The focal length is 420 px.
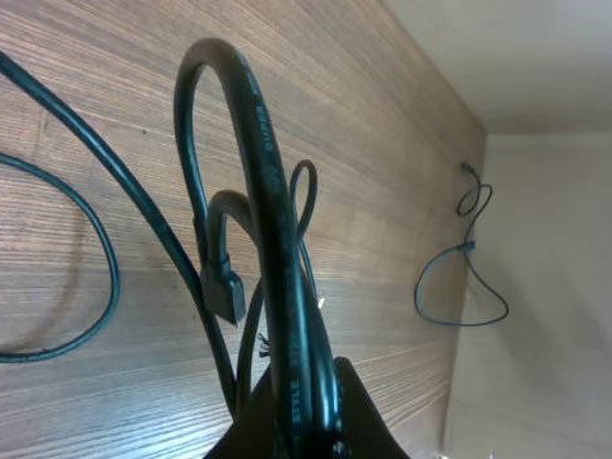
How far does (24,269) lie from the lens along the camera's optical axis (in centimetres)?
26.1

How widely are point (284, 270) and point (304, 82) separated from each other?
0.421m

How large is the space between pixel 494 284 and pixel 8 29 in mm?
985

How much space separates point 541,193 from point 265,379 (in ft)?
3.361

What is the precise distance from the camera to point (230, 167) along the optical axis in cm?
38.4

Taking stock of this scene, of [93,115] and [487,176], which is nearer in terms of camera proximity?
[93,115]

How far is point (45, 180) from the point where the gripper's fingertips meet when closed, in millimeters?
246

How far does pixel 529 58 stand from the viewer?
646 mm

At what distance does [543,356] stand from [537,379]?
5.3 centimetres

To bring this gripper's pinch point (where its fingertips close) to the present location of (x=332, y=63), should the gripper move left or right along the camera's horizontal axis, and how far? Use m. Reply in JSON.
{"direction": "right", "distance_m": 0.030}

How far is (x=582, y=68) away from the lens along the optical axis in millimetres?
652

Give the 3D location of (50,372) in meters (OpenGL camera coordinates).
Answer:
(-0.173, -0.097, -0.279)

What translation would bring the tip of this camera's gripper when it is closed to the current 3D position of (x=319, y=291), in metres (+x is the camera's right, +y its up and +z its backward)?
(0.016, -0.043, -0.423)

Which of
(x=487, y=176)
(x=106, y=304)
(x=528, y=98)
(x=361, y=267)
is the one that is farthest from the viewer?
(x=487, y=176)

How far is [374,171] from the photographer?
59.4cm

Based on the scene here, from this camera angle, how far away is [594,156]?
88.6cm

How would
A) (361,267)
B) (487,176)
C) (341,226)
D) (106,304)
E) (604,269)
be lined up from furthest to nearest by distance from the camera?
(487,176) > (604,269) > (361,267) > (341,226) > (106,304)

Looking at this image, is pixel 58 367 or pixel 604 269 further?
pixel 604 269

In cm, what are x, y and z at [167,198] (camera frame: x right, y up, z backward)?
(-11.2, 2.5, -33.6)

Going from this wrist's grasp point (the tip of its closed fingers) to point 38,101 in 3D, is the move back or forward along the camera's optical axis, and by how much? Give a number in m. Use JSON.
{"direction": "forward", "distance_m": 0.158}

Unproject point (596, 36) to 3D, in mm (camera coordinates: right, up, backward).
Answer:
(407, 271, -567)

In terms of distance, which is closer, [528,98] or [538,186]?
[528,98]

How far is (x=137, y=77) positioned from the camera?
305 mm

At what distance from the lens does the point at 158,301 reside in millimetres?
340

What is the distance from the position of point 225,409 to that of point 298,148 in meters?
0.283

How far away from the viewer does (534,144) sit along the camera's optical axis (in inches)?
37.69

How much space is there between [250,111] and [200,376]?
357 millimetres
